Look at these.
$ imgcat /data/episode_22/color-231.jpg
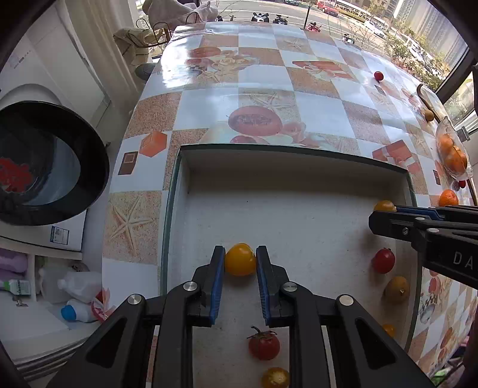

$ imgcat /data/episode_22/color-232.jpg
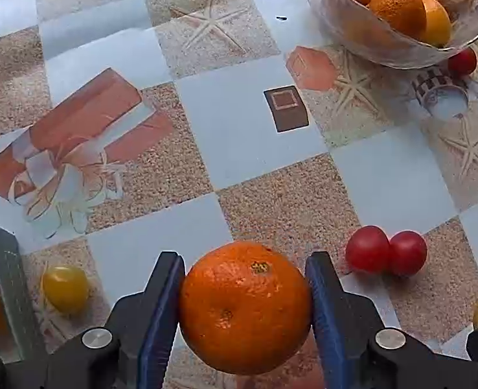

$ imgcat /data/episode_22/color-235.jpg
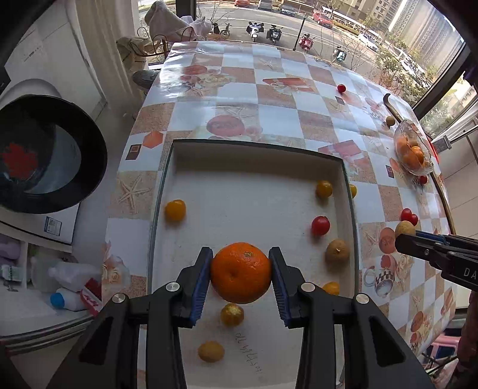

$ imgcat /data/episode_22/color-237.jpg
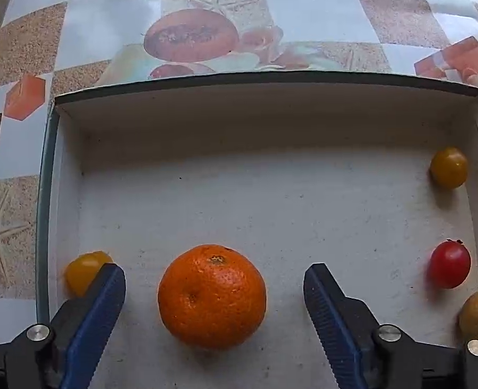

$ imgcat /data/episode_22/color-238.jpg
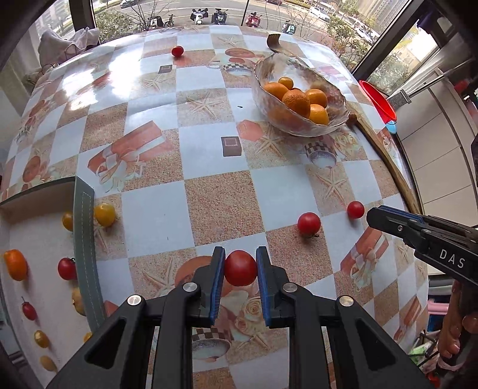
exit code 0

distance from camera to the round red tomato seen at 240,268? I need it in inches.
Around 4.2 in.
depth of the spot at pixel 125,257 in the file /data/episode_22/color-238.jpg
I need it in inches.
Around 5.5 in.
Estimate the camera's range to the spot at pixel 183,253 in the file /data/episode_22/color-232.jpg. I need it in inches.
Around 7.3 in.
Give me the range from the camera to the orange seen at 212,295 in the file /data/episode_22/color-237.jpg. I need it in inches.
Around 3.9 in.
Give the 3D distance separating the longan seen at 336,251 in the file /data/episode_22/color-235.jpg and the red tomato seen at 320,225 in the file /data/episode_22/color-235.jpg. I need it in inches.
Around 1.4 in.
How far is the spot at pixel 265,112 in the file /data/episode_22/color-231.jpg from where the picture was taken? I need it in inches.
Around 6.8 in.
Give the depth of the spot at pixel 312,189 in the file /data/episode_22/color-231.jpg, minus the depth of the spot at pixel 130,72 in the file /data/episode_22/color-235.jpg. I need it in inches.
-18.2 in.
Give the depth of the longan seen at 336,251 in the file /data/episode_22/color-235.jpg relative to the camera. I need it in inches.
Around 6.8 in.
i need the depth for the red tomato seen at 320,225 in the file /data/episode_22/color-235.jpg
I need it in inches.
Around 7.3 in.
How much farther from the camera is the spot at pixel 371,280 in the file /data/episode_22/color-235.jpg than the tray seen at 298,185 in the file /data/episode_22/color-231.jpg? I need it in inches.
1.7 in.
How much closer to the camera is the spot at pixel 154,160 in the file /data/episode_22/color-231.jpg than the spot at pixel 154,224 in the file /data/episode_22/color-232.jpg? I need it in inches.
1.2 in.
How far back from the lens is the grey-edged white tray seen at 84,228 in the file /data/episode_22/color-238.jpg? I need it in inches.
Around 4.7 in.
